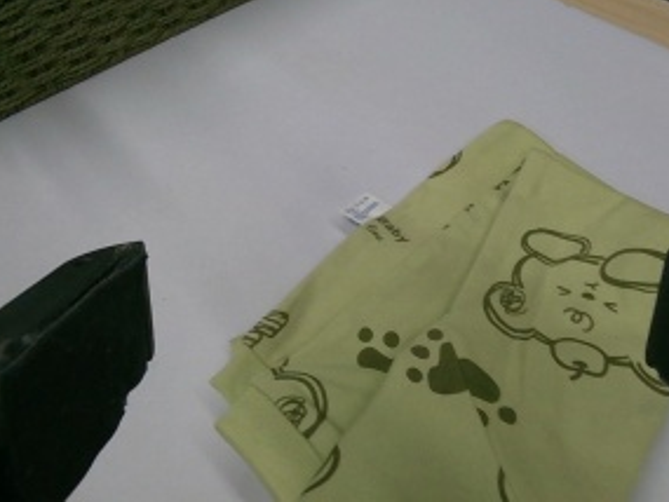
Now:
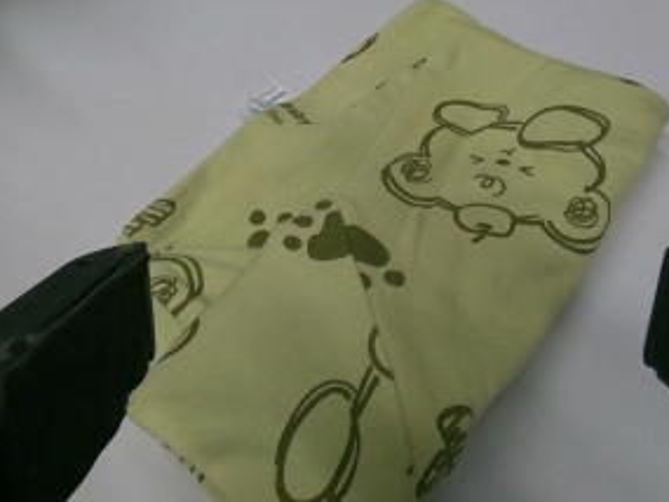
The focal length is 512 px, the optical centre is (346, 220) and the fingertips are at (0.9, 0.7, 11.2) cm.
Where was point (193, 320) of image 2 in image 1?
[332, 449]
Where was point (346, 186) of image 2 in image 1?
[450, 312]
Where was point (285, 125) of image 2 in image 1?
[383, 241]
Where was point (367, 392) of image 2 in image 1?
out of view
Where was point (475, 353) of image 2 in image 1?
[585, 494]
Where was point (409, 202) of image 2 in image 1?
[509, 334]
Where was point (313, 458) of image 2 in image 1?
out of view
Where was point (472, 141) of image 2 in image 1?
[558, 271]
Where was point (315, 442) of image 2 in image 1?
out of view
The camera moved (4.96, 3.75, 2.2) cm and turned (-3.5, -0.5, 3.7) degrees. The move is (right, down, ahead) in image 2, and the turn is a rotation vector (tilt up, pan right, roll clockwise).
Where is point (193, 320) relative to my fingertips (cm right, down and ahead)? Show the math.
In image 1: (332, 449)
Lens distortion: small
Without the rotation = (332, 449) rotated by (3.5, 0.5, -3.7) degrees = (350, 413)
Disparity in x = 350 - 193 = 157 px
Pixels from centre = 350 - 346 = 4 px
Depth = (focal length × move right - pixels from centre × move ahead) / disparity = (512 × 4.96 - 4 × 2.2) / 157 = (2539.52 - 8.8) / 157 = 2530.72 / 157 = 16.1 cm
Right of the camera = (x - centre x) × depth / focal length = (193 - 346) × 16.1 / 512 = -4.8 cm
Down from the camera = (y - centre y) × depth / focal length = (320 - 220) × 16.1 / 512 = 3.1 cm
From the fingertips = (right, down, depth) - fingertips = (-4.8, 3.1, 16.1) - (0.9, 0.7, 11.2) = (-5.7, 2.4, 4.9) cm
Is that point where the fingertips would close? no
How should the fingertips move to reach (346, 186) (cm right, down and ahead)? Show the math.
In image 1: (450, 312)
Lens distortion: small
Without the rotation = (450, 312) rotated by (3.5, 0.5, -3.7) degrees = (458, 273)
Disparity in x = 458 - 346 = 112 px
Pixels from centre = 458 - 346 = 112 px
Depth = (focal length × move right - pixels from centre × move ahead) / disparity = (512 × 4.96 - 112 × 2.2) / 112 = (2539.52 - 246.4) / 112 = 2293.12 / 112 = 20.5 cm
Right of the camera = (x - centre x) × depth / focal length = (346 - 346) × 20.5 / 512 = 0.0 cm
Down from the camera = (y - centre y) × depth / focal length = (186 - 220) × 20.5 / 512 = -1.4 cm
From the fingertips = (right, down, depth) - fingertips = (0.0, -1.4, 20.5) - (0.9, 0.7, 11.2) = (-0.9, -2.1, 9.3) cm
Is that point where the fingertips would close? no
